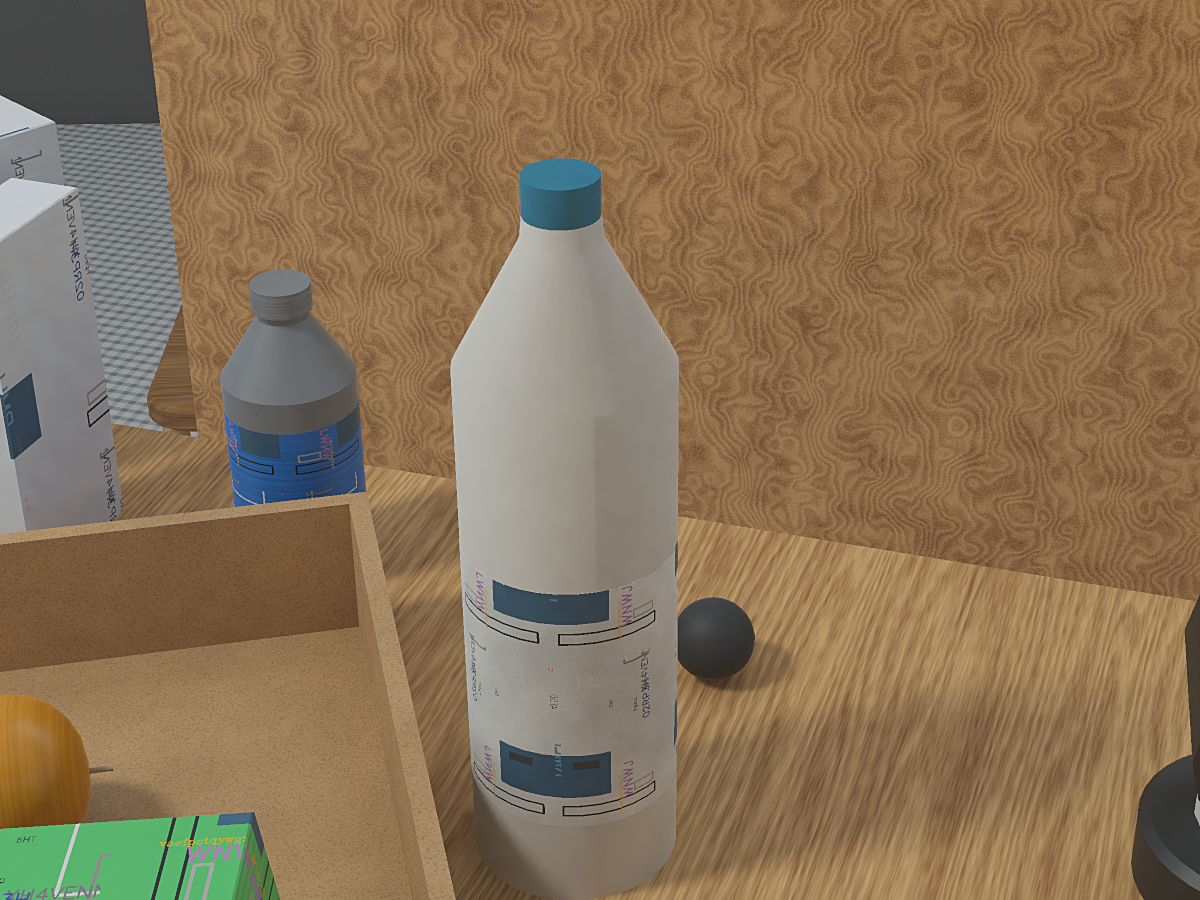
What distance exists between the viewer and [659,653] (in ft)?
2.888

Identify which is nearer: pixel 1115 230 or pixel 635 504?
pixel 635 504

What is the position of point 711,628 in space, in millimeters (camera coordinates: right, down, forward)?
(53, 84, 1032)

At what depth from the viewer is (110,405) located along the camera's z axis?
316.3 cm

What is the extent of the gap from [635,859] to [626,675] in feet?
0.318

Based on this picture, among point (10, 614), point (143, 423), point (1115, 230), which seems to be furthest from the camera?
point (143, 423)

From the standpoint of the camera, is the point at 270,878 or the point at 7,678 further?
the point at 7,678

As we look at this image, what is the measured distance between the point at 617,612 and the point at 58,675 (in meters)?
0.343

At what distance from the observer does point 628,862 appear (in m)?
0.920

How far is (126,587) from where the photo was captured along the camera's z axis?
1055mm

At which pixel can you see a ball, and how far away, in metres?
(714, 638), 1.031 metres

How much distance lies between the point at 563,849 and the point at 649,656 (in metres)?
0.096

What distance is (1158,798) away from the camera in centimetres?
92.0

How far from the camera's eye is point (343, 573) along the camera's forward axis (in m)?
1.076

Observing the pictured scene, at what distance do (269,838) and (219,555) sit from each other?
161 mm

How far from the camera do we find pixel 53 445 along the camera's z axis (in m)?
1.120

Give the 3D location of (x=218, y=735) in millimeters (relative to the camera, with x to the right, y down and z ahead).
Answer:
(-177, 133, 1018)

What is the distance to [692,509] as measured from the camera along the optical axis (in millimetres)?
1491
